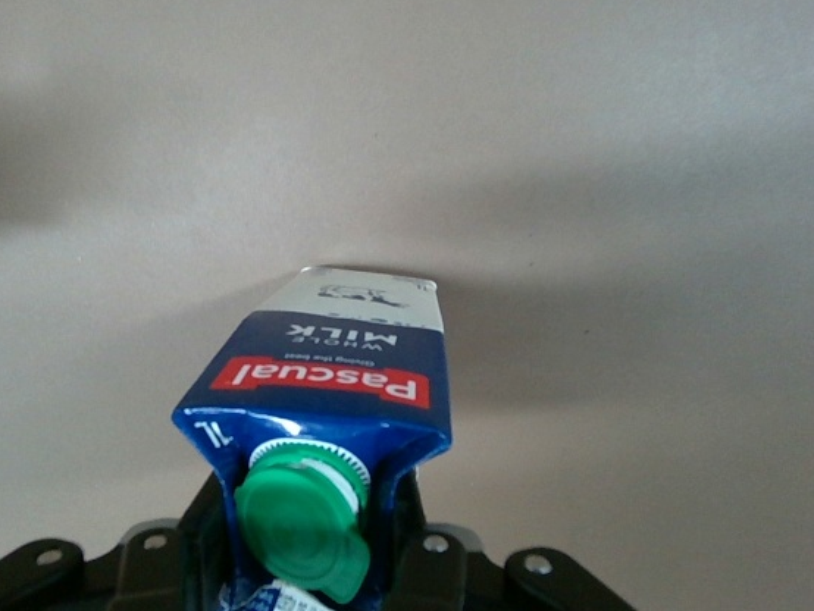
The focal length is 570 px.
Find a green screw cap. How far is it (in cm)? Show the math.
Pixel: (303, 494)
Endpoints: (302, 441), (302, 588)
Span in pixels = 588 - 441 = 147 px
Real span ≈ 3.4 cm
Distance from the camera = focal length · real span / span in pixels = 570 · 3.4 / 147 = 13.2 cm
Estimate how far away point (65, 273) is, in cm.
34.9
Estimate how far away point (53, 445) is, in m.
0.372
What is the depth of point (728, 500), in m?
0.344
